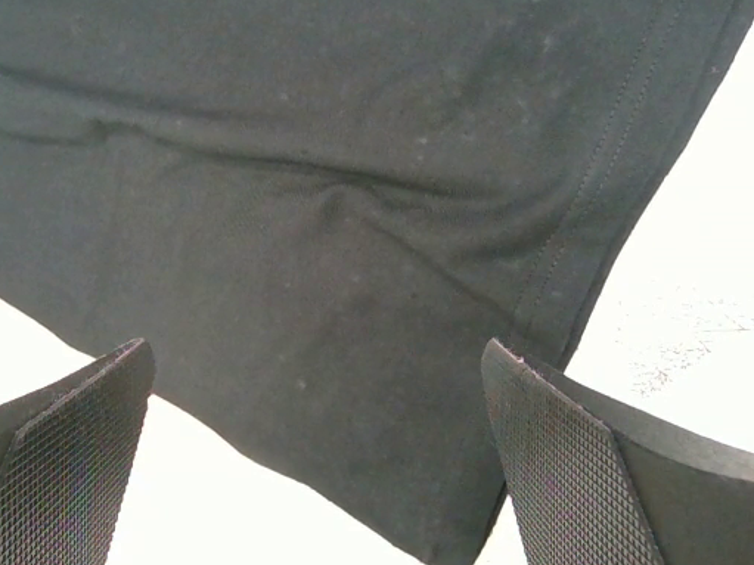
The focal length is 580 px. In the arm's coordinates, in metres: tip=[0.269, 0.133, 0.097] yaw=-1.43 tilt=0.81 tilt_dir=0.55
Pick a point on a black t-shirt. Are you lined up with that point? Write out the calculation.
Black t-shirt: pixel (310, 154)
Where the gripper would land if it went straight down: (405, 298)
Error right in the image ≈ -0.040 m
Error up in the image ≈ 0.056 m
Image right, in the arm's axes = (cos(yaw), sin(yaw)) = (cos(-1.43), sin(-1.43)) = (0.140, -0.990)
Image up, in the arm's axes = (-sin(yaw), cos(yaw)) = (0.990, 0.140)
Move = error right × image right + error up × image up = -0.040 × (0.140, -0.990) + 0.056 × (0.990, 0.140) = (0.050, 0.047) m
Target = tip + move = (0.269, 0.133) + (0.050, 0.047) = (0.319, 0.180) m
Length of the move = √(0.050² + 0.047²) = 0.069 m
Lined up (within 0.02 m)? 0.069 ≥ 0.02, so no
